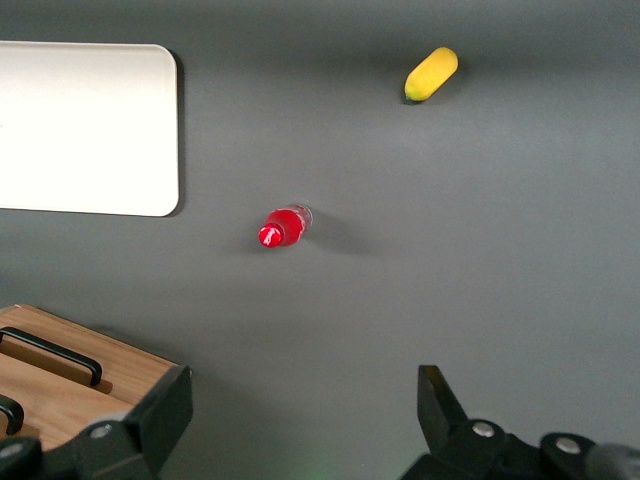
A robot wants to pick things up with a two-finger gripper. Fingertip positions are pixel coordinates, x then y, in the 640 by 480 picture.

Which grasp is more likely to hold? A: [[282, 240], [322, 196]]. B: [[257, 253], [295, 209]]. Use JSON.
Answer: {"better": "B", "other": "finger_hits_object"}

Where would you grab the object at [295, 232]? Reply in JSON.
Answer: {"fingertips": [[266, 211], [294, 248]]}

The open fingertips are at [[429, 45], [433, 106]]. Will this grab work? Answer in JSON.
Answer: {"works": true}

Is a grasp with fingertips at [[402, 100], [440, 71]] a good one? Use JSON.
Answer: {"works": false, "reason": "finger_hits_object"}

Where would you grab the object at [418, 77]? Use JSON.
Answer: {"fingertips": [[414, 61], [443, 92]]}

